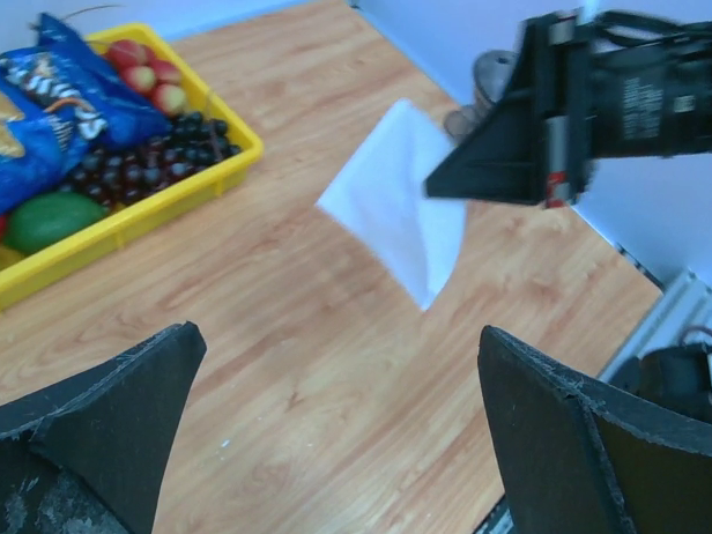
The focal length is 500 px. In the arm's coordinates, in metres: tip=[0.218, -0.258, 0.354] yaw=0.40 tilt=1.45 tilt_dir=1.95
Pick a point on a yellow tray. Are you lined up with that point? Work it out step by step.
Yellow tray: pixel (35, 272)
Spot straight below the gripper: (248, 501)
Offset right in the picture ≈ -0.208 m
Offset up in the picture ≈ 0.169 m
Picture right, in the arm's axes = (cos(yaw), sin(yaw)) = (cos(0.40), sin(0.40)) = (0.921, 0.389)
Picture up, in the arm's axes = (-sin(yaw), cos(yaw)) = (-0.389, 0.921)
Move = offset right × picture right + offset up × picture up = -0.208 × (0.921, 0.389) + 0.169 × (-0.389, 0.921) = (-0.257, 0.075) m
Goal = tip + move = (0.218, -0.258) + (-0.257, 0.075) = (-0.039, -0.183) m
Length of the move = √((-0.257)² + 0.075²) = 0.268 m
Lined up (within 0.02 m)? 0.268 ≥ 0.02, so no
